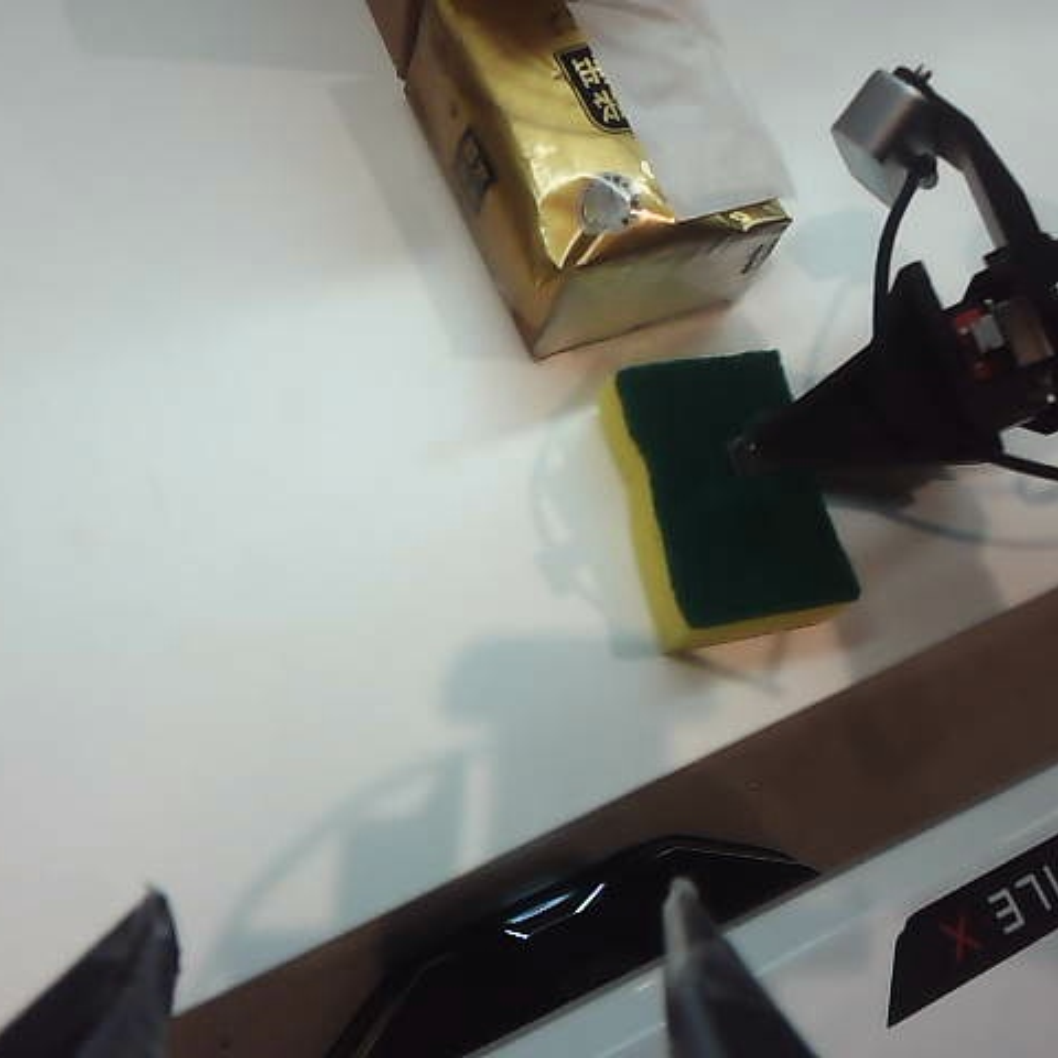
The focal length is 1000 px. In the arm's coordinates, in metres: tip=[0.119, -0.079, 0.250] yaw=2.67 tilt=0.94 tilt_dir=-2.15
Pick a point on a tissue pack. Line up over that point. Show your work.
Tissue pack: pixel (594, 258)
Spot straight below the gripper: (360, 971)
Offset right in the image: about 0.060 m
Offset up in the image: about 0.230 m
Image right, in the arm's axes = (cos(yaw), sin(yaw)) = (cos(2.67), sin(2.67)) = (-0.891, 0.454)
Image up, in the arm's axes = (-sin(yaw), cos(yaw)) = (-0.454, -0.891)
Move = offset right * image right + offset up * image up = 0.060 * (-0.891, 0.454) + 0.230 * (-0.454, -0.891) = (-0.158, -0.178) m
Goal = tip + move = (0.119, -0.079) + (-0.158, -0.178) = (-0.039, -0.257) m
Length of the move = sqrt((-0.158)^2 + (-0.178)^2) = 0.238 m
Lined up before the move (within 0.02 m)? 0.238 >= 0.02, so no
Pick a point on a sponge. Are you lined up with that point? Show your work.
Sponge: pixel (741, 556)
Spot straight below the gripper: (360, 971)
Offset right in the image: about 0.121 m
Offset up in the image: about 0.137 m
Image right, in the arm's axes = (cos(yaw), sin(yaw)) = (cos(2.67), sin(2.67)) = (-0.891, 0.454)
Image up, in the arm's axes = (-sin(yaw), cos(yaw)) = (-0.454, -0.891)
Move = offset right * image right + offset up * image up = 0.121 * (-0.891, 0.454) + 0.137 * (-0.454, -0.891) = (-0.170, -0.067) m
Goal = tip + move = (0.119, -0.079) + (-0.170, -0.067) = (-0.051, -0.146) m
Length of the move = sqrt((-0.170)^2 + (-0.067)^2) = 0.183 m
Lined up (within 0.02 m)? 0.183 >= 0.02, so no
